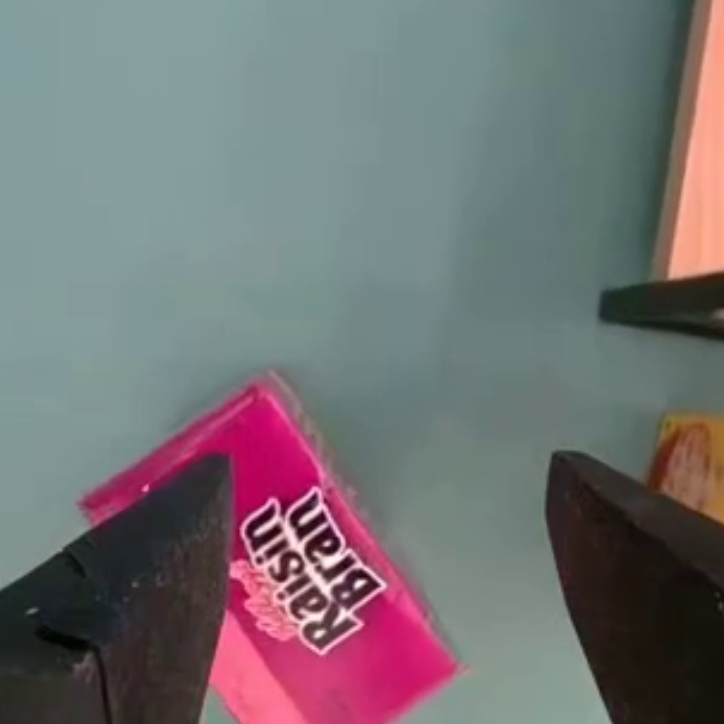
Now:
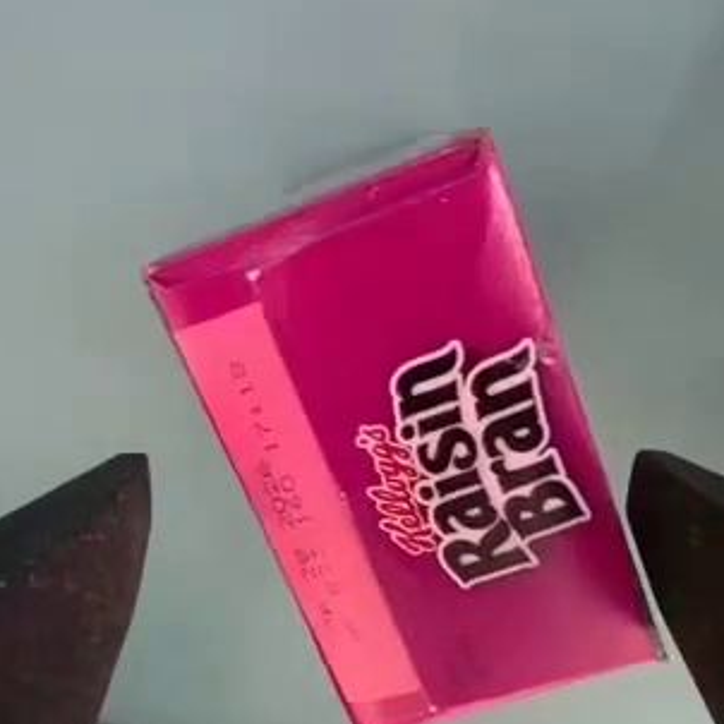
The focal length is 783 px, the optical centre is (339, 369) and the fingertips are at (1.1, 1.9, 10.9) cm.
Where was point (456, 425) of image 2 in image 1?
[287, 548]
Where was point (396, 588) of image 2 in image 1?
[279, 667]
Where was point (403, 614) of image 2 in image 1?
[289, 684]
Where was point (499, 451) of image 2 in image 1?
[317, 558]
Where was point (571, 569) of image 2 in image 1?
[384, 624]
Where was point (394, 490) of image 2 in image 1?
[260, 599]
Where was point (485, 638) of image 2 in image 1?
[344, 688]
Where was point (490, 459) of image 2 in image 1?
[312, 564]
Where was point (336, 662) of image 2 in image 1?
out of view
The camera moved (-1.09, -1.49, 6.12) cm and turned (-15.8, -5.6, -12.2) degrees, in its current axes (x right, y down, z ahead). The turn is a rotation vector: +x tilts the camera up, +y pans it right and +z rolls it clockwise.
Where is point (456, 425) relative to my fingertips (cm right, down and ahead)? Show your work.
In image 1: (287, 548)
Lens distortion: small
Corrected for the turn = (287, 548) rotated by (15.8, 5.6, 12.2) degrees = (351, 324)
Shift in x = 351 − 456 = -105 px
Pixels from centre = 351 − 339 = 12 px
Depth = (focal length × move right − pixels from centre × move ahead) ÷ shift = (783 × (-1.09) − 12 × 6.12) ÷ (-105) = (-853.47 − 73.44) ÷ (-105) = -926.91 ÷ (-105) = 8.8 cm
Right of the camera = (x − centre x) × depth ÷ focal length = (456 − 339) × 8.8 ÷ 783 = 1.3 cm
Down from the camera = (y − centre y) × depth ÷ focal length = (425 − 369) × 8.8 ÷ 783 = 0.6 cm
Offset = (right, down, depth) − fingertips = (1.3, 0.6, 8.8) − (1.1, 1.9, 10.9) = (0.2, -1.3, -2.1) cm
Between the fingers? no
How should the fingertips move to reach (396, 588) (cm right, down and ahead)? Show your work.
In image 1: (279, 667)
Lens distortion: small
Corrected for the turn = (279, 667) rotated by (15.8, 5.6, 12.2) degrees = (321, 429)
Shift in y = 429 − 588 = -159 px
Pixels from centre = 429 − 369 = 60 px
Depth = (focal length × move down − pixels from centre × move ahead) ÷ shift = (783 × (-1.49) − 60 × 6.12) ÷ (-159) = (-1166.67 − 367.2) ÷ (-159) = -1533.87 ÷ (-159) = 9.6 cm
Right of the camera = (x − centre x) × depth ÷ focal length = (396 − 339) × 9.6 ÷ 783 = 0.7 cm
Down from the camera = (y − centre y) × depth ÷ focal length = (588 − 369) × 9.6 ÷ 783 = 2.7 cm
Offset = (right, down, depth) − fingertips = (0.7, 2.7, 9.6) − (1.1, 1.9, 10.9) = (-0.4, 0.8, -1.3) cm
Between the fingers? yes
